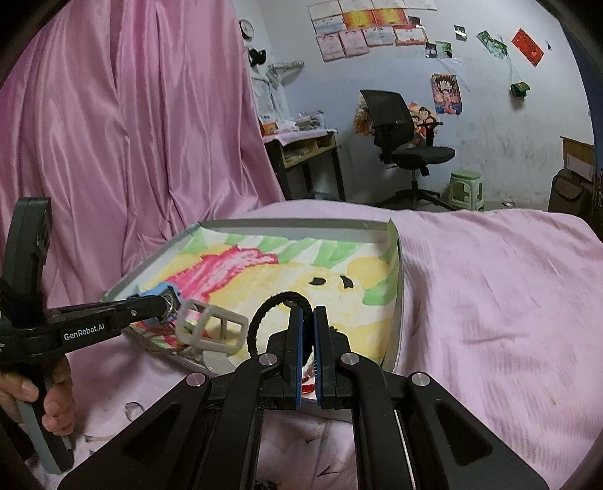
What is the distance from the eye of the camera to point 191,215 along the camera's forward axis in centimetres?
75.8

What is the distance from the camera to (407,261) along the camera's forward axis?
247 mm

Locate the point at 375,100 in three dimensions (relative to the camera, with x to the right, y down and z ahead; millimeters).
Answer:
(519, -1112, 1341)

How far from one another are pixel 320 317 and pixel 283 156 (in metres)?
0.975

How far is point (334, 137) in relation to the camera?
174.7 cm

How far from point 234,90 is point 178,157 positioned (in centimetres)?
42.6

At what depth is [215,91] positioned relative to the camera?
2.781 ft

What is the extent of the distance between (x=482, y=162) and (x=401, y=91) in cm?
91.5

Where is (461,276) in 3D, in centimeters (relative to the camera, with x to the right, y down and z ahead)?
(18.6, 2.6, 22.4)

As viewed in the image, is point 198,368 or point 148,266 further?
point 148,266

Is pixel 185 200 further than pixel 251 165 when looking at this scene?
No

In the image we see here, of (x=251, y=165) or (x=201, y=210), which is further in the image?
(x=251, y=165)

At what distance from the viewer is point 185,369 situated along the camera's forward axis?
170mm

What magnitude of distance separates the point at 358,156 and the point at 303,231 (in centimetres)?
177.9

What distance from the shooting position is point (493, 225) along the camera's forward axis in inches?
11.94

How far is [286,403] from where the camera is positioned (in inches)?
2.54

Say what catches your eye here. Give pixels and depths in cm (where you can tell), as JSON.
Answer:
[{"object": "green stool", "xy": [467, 188], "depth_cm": 139.1}, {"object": "black office chair", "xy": [407, 147]}, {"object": "black braided ring", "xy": [271, 323]}, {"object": "small desk", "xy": [305, 154], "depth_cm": 123.0}, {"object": "pink curtain", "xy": [132, 132]}]

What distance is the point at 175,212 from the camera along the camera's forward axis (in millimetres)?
752
